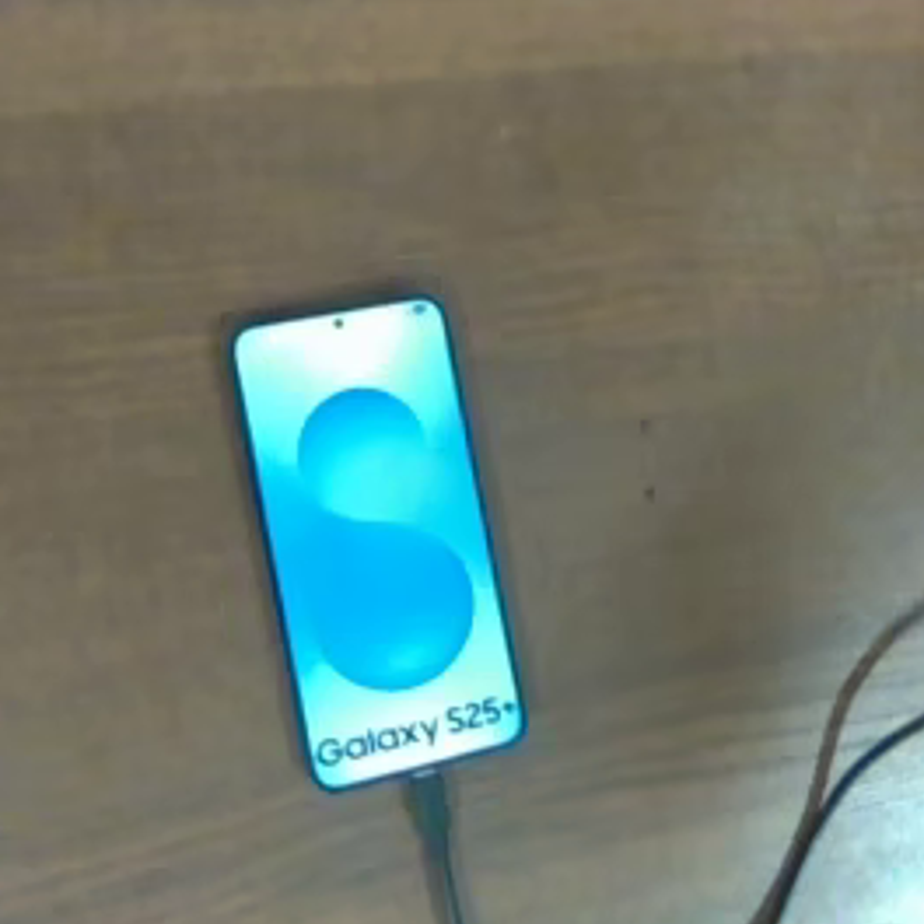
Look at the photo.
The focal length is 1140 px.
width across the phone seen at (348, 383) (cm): 7.3
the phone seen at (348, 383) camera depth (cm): 38.5
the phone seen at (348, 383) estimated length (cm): 15.7
